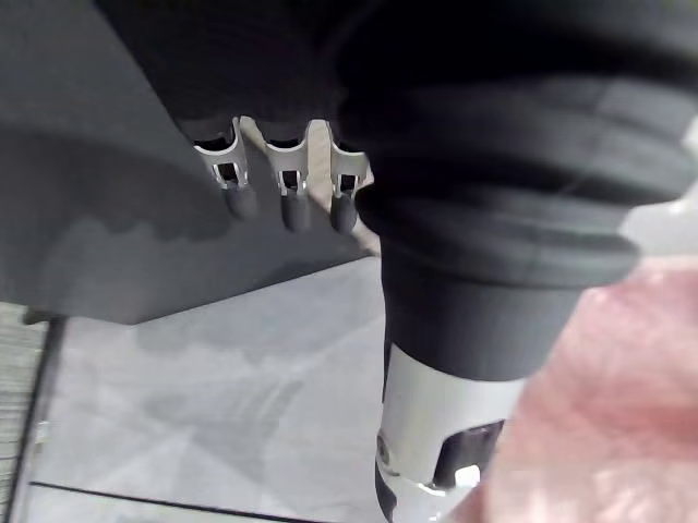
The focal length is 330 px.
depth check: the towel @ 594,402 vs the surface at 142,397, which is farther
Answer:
The surface at 142,397.
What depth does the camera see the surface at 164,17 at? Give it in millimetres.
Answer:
57 millimetres.
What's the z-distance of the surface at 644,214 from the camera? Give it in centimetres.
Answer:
23.1 centimetres.
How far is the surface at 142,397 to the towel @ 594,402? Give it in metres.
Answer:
0.603 metres.
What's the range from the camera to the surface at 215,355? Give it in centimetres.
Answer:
46.4 centimetres.
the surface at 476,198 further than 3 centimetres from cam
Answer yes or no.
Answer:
Yes.
